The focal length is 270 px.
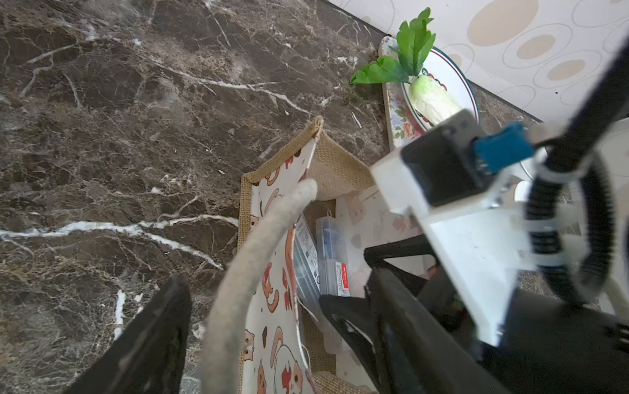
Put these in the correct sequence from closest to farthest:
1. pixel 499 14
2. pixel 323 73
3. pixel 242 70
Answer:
pixel 242 70 → pixel 323 73 → pixel 499 14

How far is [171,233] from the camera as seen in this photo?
256mm

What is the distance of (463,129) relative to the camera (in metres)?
0.12

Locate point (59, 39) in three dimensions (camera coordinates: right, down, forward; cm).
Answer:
(-25.7, -14.8, 23.5)

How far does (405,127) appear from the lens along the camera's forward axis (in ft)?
1.51

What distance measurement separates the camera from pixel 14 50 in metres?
0.21

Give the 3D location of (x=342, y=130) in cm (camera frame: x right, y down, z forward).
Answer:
(3.9, -9.2, 39.6)

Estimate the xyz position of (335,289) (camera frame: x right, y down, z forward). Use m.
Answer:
(0.019, 0.087, 0.283)

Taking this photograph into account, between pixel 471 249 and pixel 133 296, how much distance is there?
0.26m

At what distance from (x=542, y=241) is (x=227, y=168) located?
0.870ft

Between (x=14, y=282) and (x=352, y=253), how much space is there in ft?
1.00

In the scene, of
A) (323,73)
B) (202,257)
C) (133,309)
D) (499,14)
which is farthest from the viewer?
(499,14)

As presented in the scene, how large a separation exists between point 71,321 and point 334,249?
24.1 cm

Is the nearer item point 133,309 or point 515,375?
point 515,375

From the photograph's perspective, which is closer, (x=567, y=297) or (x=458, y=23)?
(x=567, y=297)

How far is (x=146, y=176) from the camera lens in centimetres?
25.3

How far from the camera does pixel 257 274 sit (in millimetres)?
79

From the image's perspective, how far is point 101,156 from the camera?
23.6cm

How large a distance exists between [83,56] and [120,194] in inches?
5.62

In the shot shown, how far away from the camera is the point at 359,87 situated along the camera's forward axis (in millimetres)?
435

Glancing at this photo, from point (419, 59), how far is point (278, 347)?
41.0 centimetres

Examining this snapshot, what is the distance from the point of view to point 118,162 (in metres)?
0.24
